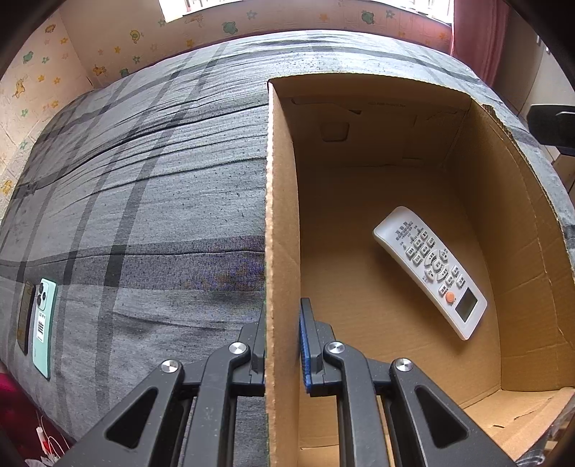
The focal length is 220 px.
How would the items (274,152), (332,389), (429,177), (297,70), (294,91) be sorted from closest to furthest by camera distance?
1. (332,389)
2. (274,152)
3. (294,91)
4. (429,177)
5. (297,70)

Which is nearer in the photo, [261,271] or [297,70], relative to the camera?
[261,271]

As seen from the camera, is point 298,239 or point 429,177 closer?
point 298,239

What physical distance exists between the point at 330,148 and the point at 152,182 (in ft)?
0.79

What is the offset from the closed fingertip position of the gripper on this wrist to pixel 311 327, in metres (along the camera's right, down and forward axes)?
(0.013, 0.001, -0.035)

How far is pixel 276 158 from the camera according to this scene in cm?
11.2

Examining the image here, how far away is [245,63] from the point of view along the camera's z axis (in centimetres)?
41.2

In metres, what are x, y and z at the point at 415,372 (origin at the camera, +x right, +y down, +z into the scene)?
(0.048, 0.045, 0.061)

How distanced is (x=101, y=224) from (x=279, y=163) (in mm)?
294

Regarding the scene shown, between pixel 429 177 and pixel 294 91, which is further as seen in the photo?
pixel 429 177

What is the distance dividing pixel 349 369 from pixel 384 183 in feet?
0.69

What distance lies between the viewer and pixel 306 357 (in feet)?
0.26

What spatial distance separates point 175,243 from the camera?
0.22 meters

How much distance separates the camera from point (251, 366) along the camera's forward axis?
0.243ft

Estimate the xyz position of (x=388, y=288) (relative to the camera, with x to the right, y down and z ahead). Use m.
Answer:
(0.092, 0.035, 0.177)

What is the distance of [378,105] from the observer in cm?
16.7

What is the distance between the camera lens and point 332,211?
0.21 meters

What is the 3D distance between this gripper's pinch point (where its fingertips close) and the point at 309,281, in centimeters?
6.2

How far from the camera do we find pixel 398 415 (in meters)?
0.05

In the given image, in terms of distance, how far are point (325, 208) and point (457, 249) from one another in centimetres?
15.0

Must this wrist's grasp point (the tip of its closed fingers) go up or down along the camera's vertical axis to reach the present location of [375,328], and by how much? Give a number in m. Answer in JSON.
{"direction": "down", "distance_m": 0.032}

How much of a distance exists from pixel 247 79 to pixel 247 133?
0.709ft

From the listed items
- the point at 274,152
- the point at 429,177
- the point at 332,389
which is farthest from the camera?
the point at 429,177

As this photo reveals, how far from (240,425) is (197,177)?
27.5 cm

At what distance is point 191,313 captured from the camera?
184mm

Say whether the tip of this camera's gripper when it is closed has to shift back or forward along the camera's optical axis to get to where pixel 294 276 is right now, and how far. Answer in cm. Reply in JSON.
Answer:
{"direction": "back", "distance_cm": 2.7}

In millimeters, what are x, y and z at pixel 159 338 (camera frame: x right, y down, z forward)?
(-118, 85, 175)
